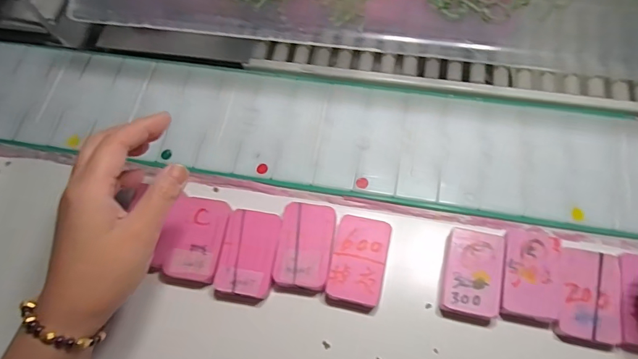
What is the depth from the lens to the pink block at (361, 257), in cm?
35.7
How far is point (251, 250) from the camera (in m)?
0.354
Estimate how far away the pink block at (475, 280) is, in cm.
34.9
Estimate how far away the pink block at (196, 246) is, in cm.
37.0
